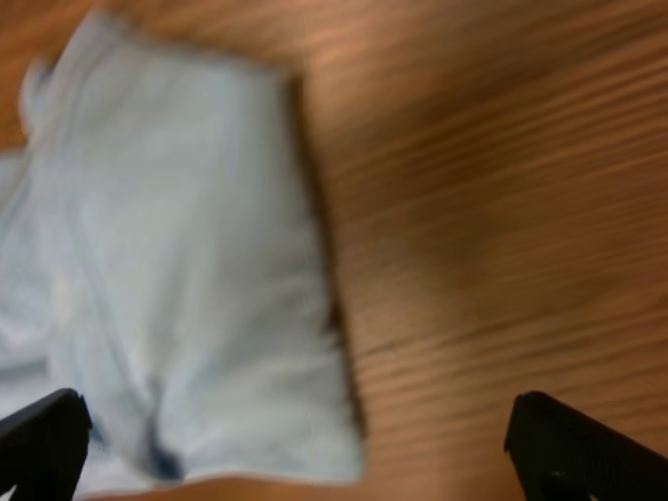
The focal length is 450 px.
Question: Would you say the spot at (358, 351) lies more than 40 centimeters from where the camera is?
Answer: Nope

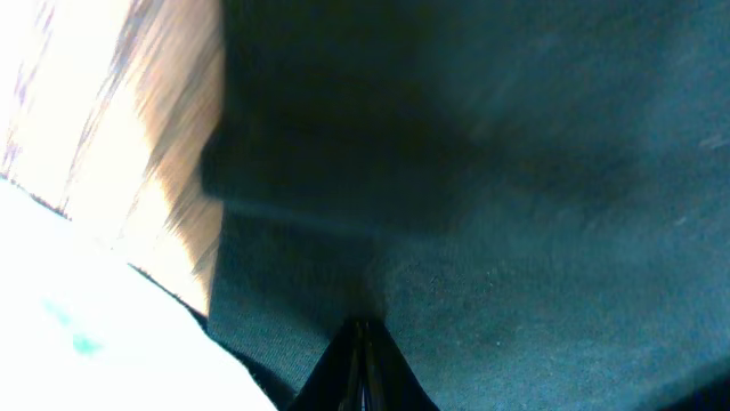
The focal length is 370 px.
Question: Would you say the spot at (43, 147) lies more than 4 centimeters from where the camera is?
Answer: Yep

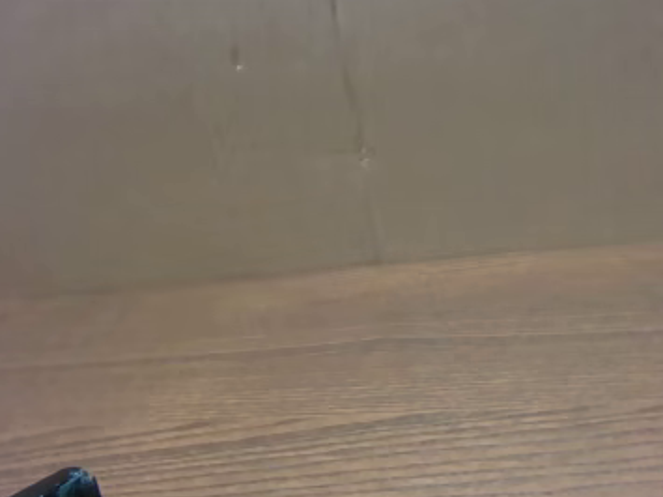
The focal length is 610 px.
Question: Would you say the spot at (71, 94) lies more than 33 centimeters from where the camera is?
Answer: Yep

